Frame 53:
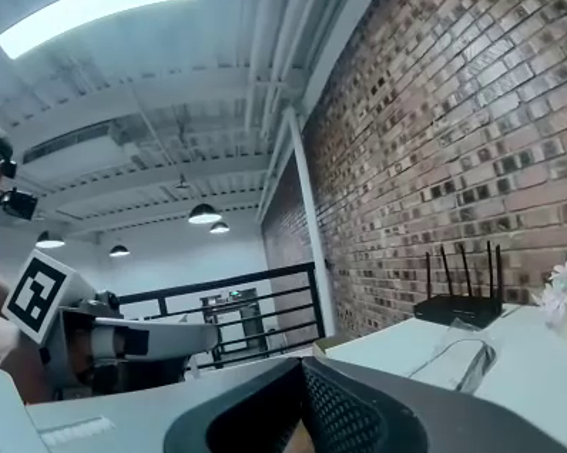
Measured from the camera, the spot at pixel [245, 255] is 4.24 m away.
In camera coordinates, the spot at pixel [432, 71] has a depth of 0.68 m.
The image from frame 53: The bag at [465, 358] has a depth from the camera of 0.32 m.
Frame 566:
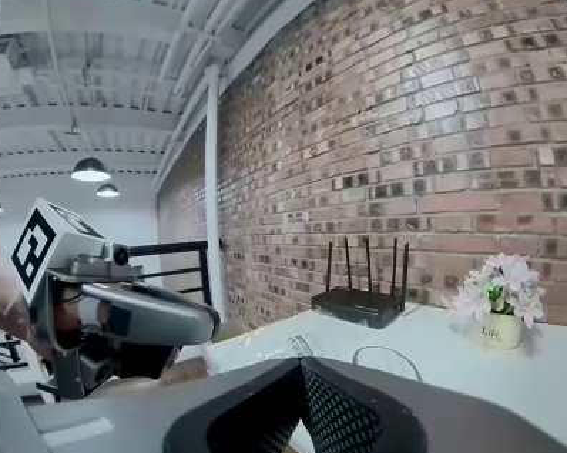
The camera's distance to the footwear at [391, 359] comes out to 0.35 m.
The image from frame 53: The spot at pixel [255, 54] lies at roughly 1.47 m from the camera.
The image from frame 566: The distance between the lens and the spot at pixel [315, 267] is 1.01 m.
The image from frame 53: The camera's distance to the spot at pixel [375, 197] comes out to 1.22 m.
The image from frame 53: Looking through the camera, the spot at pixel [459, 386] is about 0.25 m away.
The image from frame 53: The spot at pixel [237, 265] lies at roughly 4.17 m from the camera.
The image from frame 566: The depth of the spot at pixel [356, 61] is 0.79 m.
